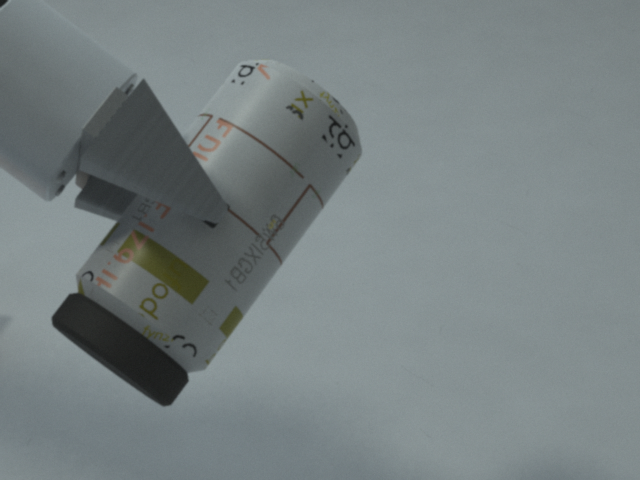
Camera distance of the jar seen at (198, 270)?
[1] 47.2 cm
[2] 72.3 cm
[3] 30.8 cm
1
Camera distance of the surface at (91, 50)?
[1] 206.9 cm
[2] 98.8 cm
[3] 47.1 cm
3
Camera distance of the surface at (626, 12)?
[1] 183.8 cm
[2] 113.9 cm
2
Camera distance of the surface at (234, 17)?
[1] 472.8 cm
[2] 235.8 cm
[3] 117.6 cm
3
